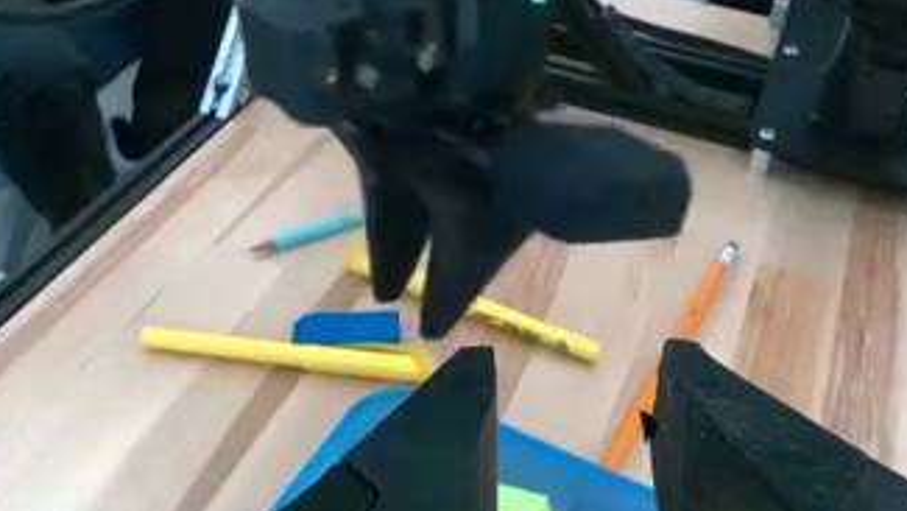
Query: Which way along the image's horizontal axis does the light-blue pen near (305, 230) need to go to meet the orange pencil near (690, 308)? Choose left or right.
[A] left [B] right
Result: B
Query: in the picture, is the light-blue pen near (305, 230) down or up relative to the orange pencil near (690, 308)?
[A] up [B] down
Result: A
